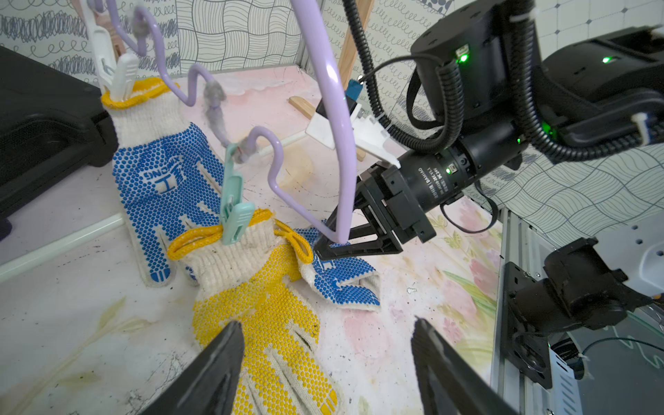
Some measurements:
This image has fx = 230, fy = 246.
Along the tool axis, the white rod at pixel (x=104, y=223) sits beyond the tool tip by 141 millimeters.
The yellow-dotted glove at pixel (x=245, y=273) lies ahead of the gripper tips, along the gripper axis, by 108 millimeters.
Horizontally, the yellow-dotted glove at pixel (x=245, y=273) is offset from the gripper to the left.
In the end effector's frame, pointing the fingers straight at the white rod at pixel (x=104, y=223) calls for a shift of 227 millimeters left and 38 millimeters down.
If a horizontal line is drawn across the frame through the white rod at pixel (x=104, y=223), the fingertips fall below it.
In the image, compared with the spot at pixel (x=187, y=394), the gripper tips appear higher.
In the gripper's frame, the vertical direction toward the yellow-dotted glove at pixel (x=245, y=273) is down.
